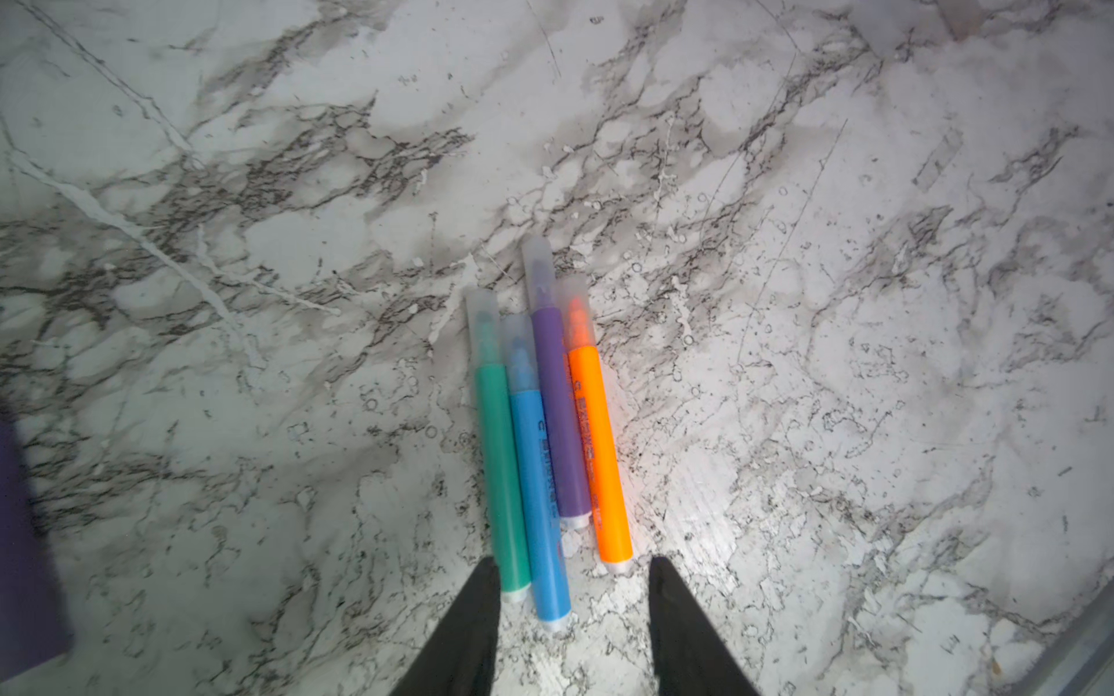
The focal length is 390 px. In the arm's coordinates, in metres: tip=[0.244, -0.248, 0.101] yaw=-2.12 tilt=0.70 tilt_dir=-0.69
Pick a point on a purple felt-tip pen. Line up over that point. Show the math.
Purple felt-tip pen: pixel (574, 499)
Going straight down, the gripper lands at: (548, 518)
Offset right in the picture ≈ 0.012 m
Offset up in the picture ≈ 0.007 m
Picture right, in the arm's axes = (cos(yaw), sin(yaw)) = (cos(-2.12), sin(-2.12)) = (-0.522, -0.853)
Picture up, in the arm's axes = (-sin(yaw), cos(yaw)) = (0.853, -0.522)
Move = offset right · picture right + offset up · picture up = 0.012 · (-0.522, -0.853) + 0.007 · (0.853, -0.522) = (0.000, -0.014) m
Goal = tip + move = (0.244, -0.248) + (0.000, -0.014) = (0.244, -0.262) m
Length of the move = √(0.000² + (-0.014)²) = 0.014 m
Lined up before the move (within 0.02 m)? 0.014 < 0.02, so yes
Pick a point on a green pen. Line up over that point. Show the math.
Green pen: pixel (493, 397)
Going straight down, the gripper lands at: (548, 518)
Offset right in the picture ≈ -0.026 m
Offset up in the picture ≈ 0.050 m
Picture right, in the arm's axes = (cos(yaw), sin(yaw)) = (cos(-2.12), sin(-2.12)) = (-0.522, -0.853)
Picture up, in the arm's axes = (-sin(yaw), cos(yaw)) = (0.853, -0.522)
Move = offset right · picture right + offset up · picture up = -0.026 · (-0.522, -0.853) + 0.050 · (0.853, -0.522) = (0.056, -0.004) m
Goal = tip + move = (0.244, -0.248) + (0.056, -0.004) = (0.300, -0.252) m
Length of the move = √(0.056² + (-0.004)²) = 0.056 m
Lined up before the move (within 0.02 m)? 0.056 ≥ 0.02, so no
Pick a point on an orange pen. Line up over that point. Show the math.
Orange pen: pixel (609, 508)
Going straight down, the gripper lands at: (548, 518)
Offset right in the picture ≈ 0.029 m
Offset up in the picture ≈ 0.002 m
Picture right, in the arm's axes = (cos(yaw), sin(yaw)) = (cos(-2.12), sin(-2.12)) = (-0.522, -0.853)
Picture up, in the arm's axes = (-sin(yaw), cos(yaw)) = (0.853, -0.522)
Move = offset right · picture right + offset up · picture up = 0.029 · (-0.522, -0.853) + 0.002 · (0.853, -0.522) = (-0.013, -0.026) m
Goal = tip + move = (0.244, -0.248) + (-0.013, -0.026) = (0.231, -0.274) m
Length of the move = √((-0.013)² + (-0.026)²) = 0.029 m
Lined up before the move (within 0.02 m)? 0.029 ≥ 0.02, so no
